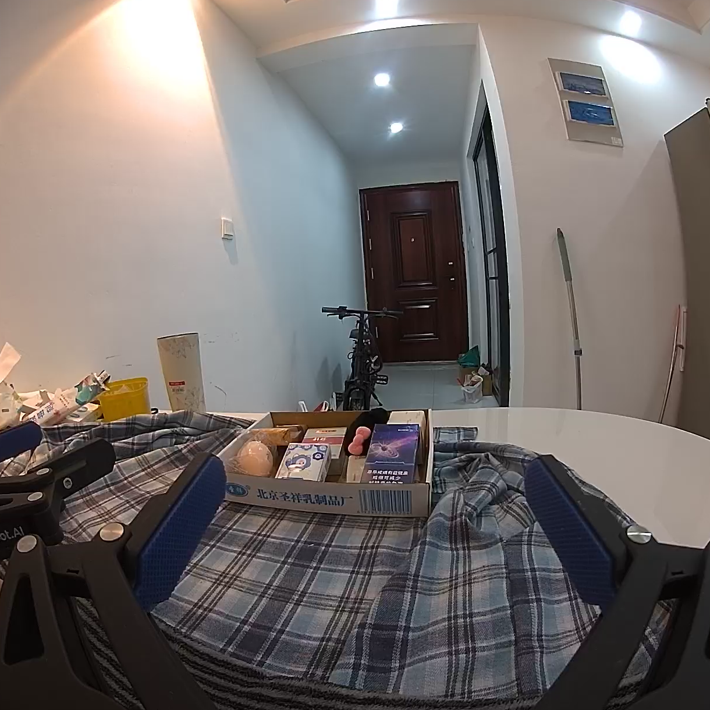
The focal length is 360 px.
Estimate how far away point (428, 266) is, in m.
4.150
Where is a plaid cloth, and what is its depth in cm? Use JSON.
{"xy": [455, 614], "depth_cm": 18.2}
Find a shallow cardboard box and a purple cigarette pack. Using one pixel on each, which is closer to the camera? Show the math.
Shallow cardboard box: pixel (404, 501), depth ≈ 30.9 cm
Purple cigarette pack: pixel (391, 456), depth ≈ 35.1 cm
Depths: 30.9 < 35.1
Answer: shallow cardboard box
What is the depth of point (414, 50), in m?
1.579
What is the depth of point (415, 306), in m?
4.258
